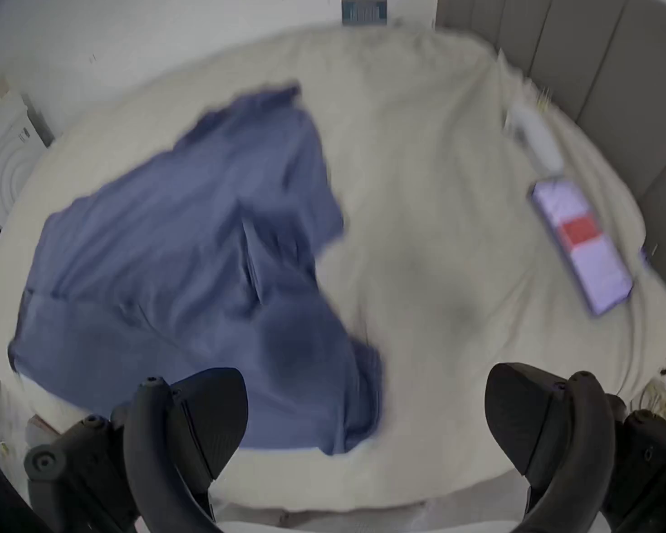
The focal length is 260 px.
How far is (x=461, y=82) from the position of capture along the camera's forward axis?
38.8cm

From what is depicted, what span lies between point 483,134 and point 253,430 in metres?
0.464

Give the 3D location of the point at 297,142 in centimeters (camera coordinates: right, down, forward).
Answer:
(-5.5, -17.4, 33.7)

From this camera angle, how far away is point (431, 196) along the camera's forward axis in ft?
0.878

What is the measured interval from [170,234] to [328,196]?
20.6 centimetres

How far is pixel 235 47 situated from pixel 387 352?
3.890 ft

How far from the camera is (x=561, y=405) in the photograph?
0.044 metres

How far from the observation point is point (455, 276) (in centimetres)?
22.3

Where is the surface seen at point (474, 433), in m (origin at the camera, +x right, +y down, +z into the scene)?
(0.108, 0.139, 0.160)

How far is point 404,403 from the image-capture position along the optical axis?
181mm

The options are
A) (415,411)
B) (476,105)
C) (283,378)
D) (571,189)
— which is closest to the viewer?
(415,411)

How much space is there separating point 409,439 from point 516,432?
0.432ft

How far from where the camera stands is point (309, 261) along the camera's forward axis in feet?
0.817

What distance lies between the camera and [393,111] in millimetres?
349

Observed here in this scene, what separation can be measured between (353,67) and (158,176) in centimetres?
46.7

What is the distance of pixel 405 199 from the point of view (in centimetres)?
26.9

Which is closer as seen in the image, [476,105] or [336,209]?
[336,209]

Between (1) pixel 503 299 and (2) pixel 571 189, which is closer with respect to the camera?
(1) pixel 503 299

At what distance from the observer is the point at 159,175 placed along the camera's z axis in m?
0.351

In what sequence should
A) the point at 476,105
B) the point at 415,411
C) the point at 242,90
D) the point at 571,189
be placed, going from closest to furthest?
the point at 415,411
the point at 571,189
the point at 476,105
the point at 242,90

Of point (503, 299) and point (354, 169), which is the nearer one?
point (503, 299)

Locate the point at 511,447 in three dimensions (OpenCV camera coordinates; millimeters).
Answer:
(59, 66, 61)

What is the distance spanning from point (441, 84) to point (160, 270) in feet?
1.837
